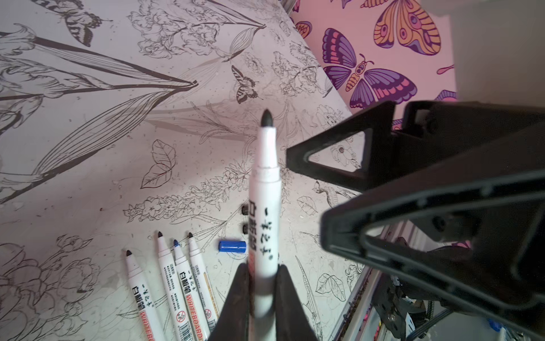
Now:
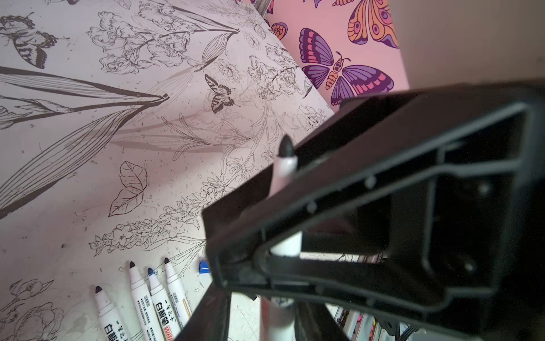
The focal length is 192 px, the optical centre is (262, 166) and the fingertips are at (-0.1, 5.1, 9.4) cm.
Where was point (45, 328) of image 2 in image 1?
[84, 280]
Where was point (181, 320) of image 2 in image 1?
[201, 291]
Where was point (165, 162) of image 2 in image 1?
[193, 144]
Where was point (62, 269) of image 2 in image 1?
[99, 230]
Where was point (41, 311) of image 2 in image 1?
[81, 264]
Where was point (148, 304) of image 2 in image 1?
[173, 272]
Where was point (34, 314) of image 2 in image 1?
[76, 266]
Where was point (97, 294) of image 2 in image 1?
[128, 257]
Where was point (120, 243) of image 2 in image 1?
[150, 214]
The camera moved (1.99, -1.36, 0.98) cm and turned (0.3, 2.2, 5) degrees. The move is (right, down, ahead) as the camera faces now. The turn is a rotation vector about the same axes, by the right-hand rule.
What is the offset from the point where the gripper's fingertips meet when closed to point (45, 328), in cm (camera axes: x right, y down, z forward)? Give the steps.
Same point in image 1: (84, 280)
Lens distortion: small
Without the rotation = (84, 280) rotated by (-0.3, -2.2, -5) degrees = (80, 302)
Shift in x = 80 − 45 = 35 px
Pixels from centre = 80 − 262 = -182 px
Depth = (focal length × move right − pixels from centre × move ahead) ÷ shift = (192 × 1.99 − (-182) × 0.98) ÷ 35 = (382.08 − (-178.36)) ÷ 35 = 560.44 ÷ 35 = 16.0 cm
Right of the camera ≈ -18.1 cm
Down from the camera ≈ 12.8 cm
From the fingertips = (right, down, depth) − fingertips = (-18.1, 12.8, 16.0) − (-0.1, 5.1, 9.4) = (-18.0, 7.7, 6.6) cm
Between the fingers? no
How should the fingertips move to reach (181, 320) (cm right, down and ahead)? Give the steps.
Same point in image 1: (201, 291)
Lens distortion: small
Without the rotation = (201, 291) rotated by (-0.3, -2.2, -5) degrees = (204, 299)
Shift in x = 204 − 181 = 23 px
Pixels from centre = 204 − 262 = -58 px
Depth = (focal length × move right − pixels from centre × move ahead) ÷ shift = (192 × 1.99 − (-58) × 0.98) ÷ 23 = (382.08 − (-56.84)) ÷ 23 = 438.92 ÷ 23 = 19.1 cm
Right of the camera ≈ -8.0 cm
Down from the camera ≈ 14.4 cm
From the fingertips = (right, down, depth) − fingertips = (-8.0, 14.4, 19.1) − (-0.1, 5.1, 9.4) = (-7.9, 9.3, 9.7) cm
Between the fingers? no
